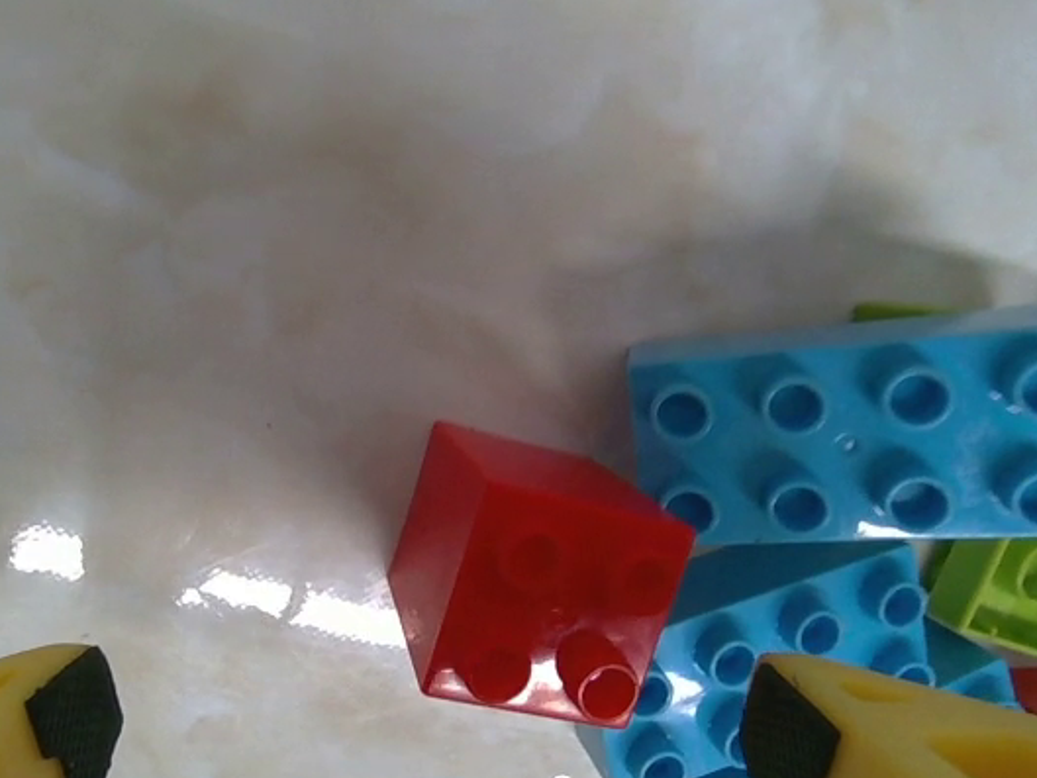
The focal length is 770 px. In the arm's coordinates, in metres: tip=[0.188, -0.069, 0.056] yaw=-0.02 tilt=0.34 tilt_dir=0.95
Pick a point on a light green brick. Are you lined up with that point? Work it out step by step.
Light green brick: at (1002, 594)
Going straight down, the gripper lands at: (408, 639)
Gap right in the image ≈ 0.125 m
Gap up in the image ≈ -0.012 m (as if seen from straight overhead; perspective puts the point's pixel above the landing spot)
Image right, in the arm's axes = (cos(yaw), sin(yaw)) = (cos(-0.02), sin(-0.02)) = (1.000, -0.020)
Image up, in the arm's axes = (-sin(yaw), cos(yaw)) = (0.020, 1.000)
Move = gap right × image right + gap up × image up = 0.125 × (1.000, -0.020) + (-0.012) × (0.020, 1.000) = (0.125, -0.015) m
Goal = tip + move = (0.188, -0.069) + (0.125, -0.015) = (0.313, -0.084) m
Length of the move = √(0.125² + (-0.015)²) = 0.126 m
Lined up (within 0.02 m)? 0.126 ≥ 0.02, so no
